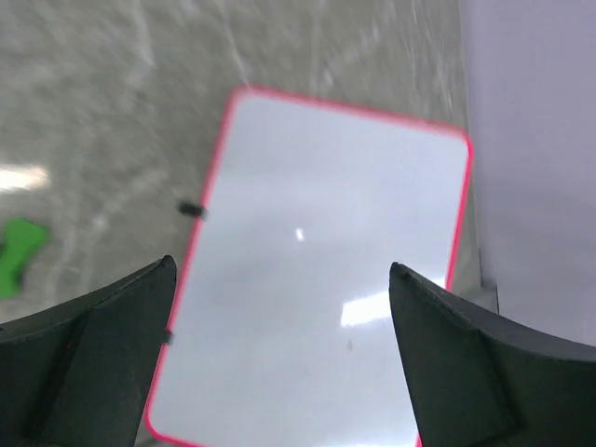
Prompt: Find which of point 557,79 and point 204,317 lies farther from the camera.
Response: The more distant is point 557,79.

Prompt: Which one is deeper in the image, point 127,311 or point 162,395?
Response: I'd go with point 162,395.

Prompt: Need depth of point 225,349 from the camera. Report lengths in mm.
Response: 412 millimetres, roughly.

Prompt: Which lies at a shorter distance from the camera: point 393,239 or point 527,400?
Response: Should be point 527,400.

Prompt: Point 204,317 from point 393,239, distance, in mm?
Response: 238 millimetres or so.

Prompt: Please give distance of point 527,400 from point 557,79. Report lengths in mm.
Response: About 811 millimetres apart.

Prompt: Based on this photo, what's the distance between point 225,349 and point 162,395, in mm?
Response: approx 88 millimetres

